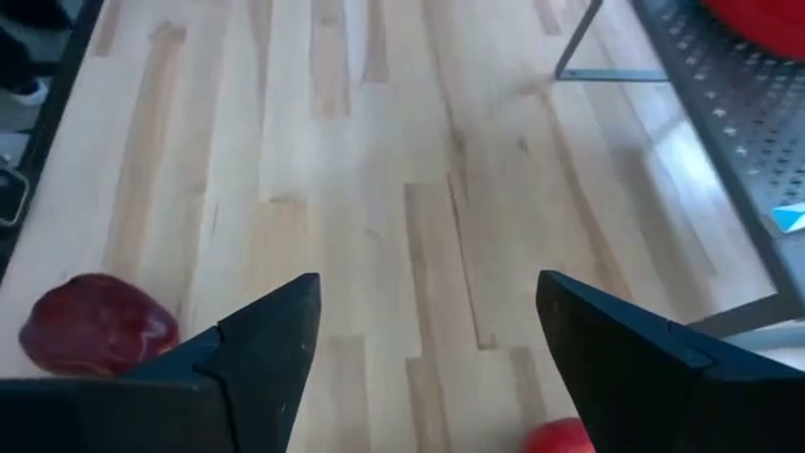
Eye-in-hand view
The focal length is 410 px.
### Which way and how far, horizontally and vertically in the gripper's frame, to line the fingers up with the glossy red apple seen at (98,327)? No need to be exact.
Go 20 centimeters to the left and 9 centimeters down.

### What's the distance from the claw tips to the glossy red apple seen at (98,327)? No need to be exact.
24 centimeters away.

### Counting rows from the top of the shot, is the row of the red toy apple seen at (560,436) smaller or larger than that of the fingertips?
The row number is larger for the red toy apple seen at (560,436).

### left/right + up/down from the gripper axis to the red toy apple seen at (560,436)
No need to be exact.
Aligning the claw with the red toy apple seen at (560,436) in the tool frame takes 8 centimeters to the right and 15 centimeters down.

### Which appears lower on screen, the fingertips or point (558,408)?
Point (558,408) is lower in the photo.

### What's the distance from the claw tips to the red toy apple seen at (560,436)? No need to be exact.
19 centimeters away.

